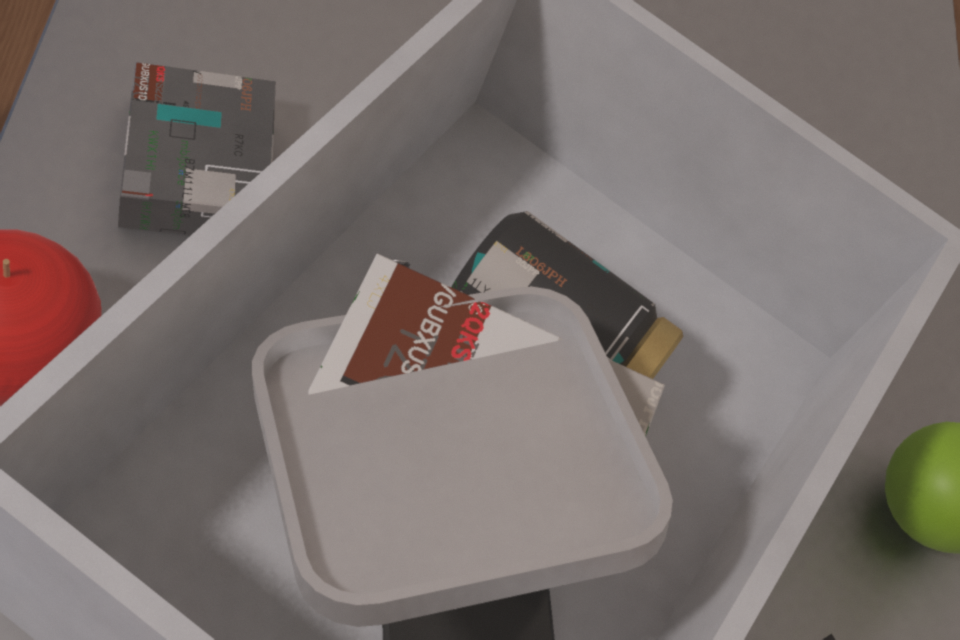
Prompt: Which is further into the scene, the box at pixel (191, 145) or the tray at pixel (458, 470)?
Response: The box

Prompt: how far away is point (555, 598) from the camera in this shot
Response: 61.5 centimetres

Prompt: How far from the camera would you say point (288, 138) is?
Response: 71.1 centimetres

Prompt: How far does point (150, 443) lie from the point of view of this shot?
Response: 60.2 centimetres

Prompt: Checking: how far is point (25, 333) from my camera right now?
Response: 54.6 centimetres

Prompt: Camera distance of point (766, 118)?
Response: 64.6 centimetres

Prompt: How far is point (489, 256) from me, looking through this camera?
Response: 62.2 centimetres

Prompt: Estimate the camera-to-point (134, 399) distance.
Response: 56.2 centimetres

